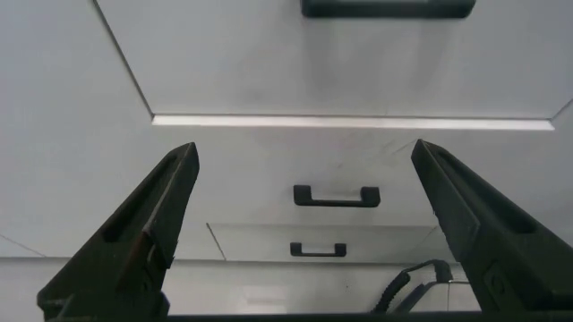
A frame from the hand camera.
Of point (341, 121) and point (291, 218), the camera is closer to point (341, 121).
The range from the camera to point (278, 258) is 0.608 metres.
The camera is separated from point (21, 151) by 0.324 metres.
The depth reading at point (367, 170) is 0.331 metres.
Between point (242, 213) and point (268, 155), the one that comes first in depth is point (268, 155).
